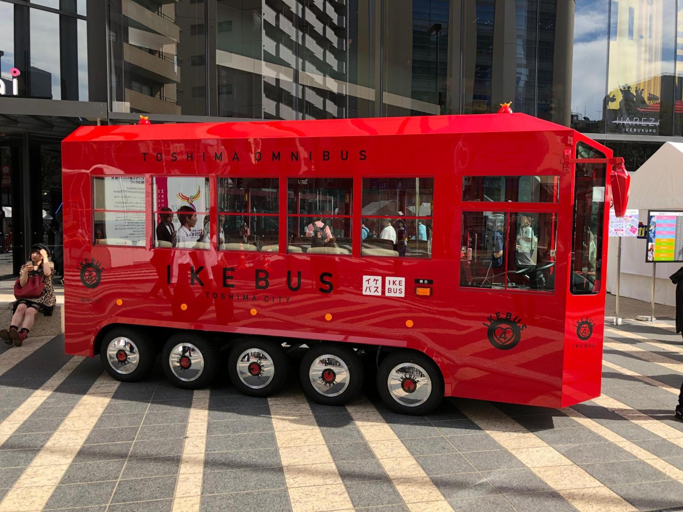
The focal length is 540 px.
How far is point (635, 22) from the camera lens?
611 inches

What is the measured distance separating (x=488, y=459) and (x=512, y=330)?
45.9 inches

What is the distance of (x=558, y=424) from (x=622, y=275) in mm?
9710

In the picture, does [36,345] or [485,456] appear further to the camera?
[36,345]

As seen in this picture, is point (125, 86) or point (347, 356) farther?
point (125, 86)

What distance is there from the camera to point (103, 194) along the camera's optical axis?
20.0ft

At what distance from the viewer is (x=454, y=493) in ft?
12.9

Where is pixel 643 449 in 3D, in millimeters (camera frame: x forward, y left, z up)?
(4758, -2669, -1704)

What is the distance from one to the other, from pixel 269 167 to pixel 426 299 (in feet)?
6.88

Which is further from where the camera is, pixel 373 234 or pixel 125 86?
pixel 125 86

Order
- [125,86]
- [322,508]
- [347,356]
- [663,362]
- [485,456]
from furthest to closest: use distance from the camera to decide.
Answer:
[125,86], [663,362], [347,356], [485,456], [322,508]

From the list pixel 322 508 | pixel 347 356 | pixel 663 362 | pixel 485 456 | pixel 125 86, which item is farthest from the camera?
pixel 125 86

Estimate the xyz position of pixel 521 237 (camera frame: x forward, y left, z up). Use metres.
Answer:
(4.89, -1.64, 0.17)

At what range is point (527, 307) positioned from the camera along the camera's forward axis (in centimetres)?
493

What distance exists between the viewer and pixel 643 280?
12.8 metres

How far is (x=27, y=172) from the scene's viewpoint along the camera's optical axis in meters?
14.0

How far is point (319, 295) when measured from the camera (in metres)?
5.47

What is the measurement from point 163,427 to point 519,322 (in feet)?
11.4

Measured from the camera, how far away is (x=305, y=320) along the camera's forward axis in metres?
5.53

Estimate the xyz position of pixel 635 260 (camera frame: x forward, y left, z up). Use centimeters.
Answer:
(1287, -701, -12)

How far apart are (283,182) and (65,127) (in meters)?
10.2

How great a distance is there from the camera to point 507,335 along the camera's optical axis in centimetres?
498

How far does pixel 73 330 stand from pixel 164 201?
1951 mm
